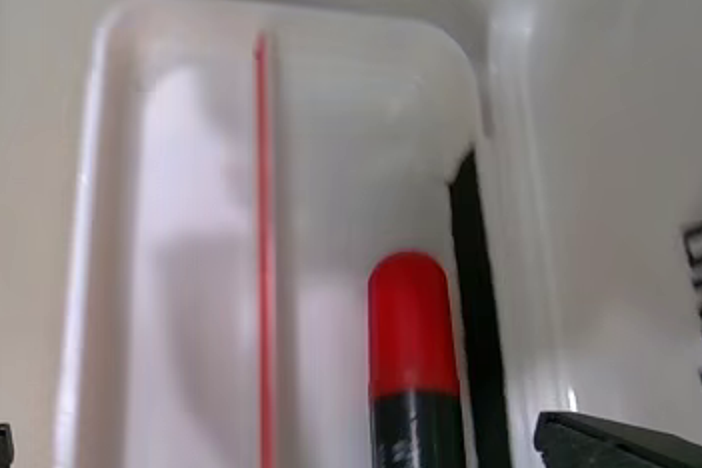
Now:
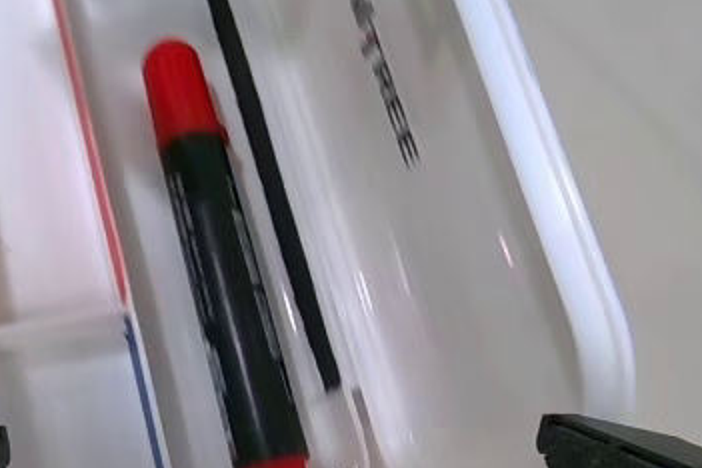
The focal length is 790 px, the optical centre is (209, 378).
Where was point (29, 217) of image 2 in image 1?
[166, 444]
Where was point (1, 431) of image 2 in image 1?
on the gripper
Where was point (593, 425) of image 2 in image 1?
on the gripper
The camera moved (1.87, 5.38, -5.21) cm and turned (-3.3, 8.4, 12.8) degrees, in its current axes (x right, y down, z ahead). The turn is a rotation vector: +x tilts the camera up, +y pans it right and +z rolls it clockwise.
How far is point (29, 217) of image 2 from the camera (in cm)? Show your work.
Same point in image 1: (166, 444)
Lens distortion: small
With the camera's turn undone = (166, 444) rotated by (3.3, -8.4, -12.8) degrees = (60, 420)
Shift in y = 420 − 217 = 203 px
Pixels from centre = 420 − 378 = 42 px
Depth = (focal length × move down − pixels from centre × move ahead) ÷ shift = (790 × 5.38 − 42 × (-5.21)) ÷ 203 = (4250.2 − (-218.82)) ÷ 203 = 4469.02 ÷ 203 = 22.0 cm
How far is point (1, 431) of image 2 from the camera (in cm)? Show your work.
Same point in image 1: it moves with the camera, so can't triangulate
Depth by eye ≈ 10.5 cm
